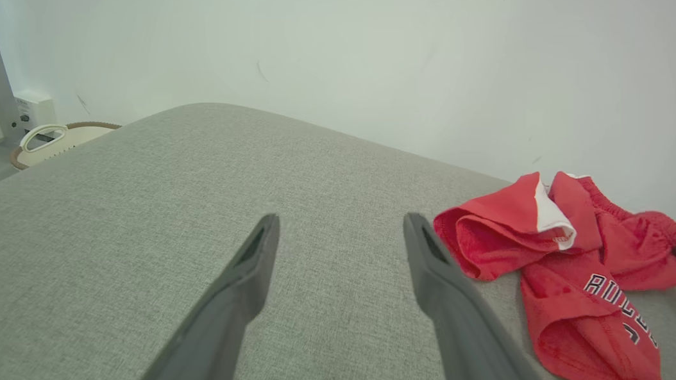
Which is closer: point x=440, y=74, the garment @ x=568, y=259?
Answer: the garment @ x=568, y=259
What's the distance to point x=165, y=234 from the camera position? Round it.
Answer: about 22 cm
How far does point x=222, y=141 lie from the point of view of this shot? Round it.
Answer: about 35 cm
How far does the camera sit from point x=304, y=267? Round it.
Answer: about 22 cm
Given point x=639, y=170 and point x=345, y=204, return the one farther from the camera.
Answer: point x=639, y=170
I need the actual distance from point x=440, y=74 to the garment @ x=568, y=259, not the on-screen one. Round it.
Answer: about 39 cm
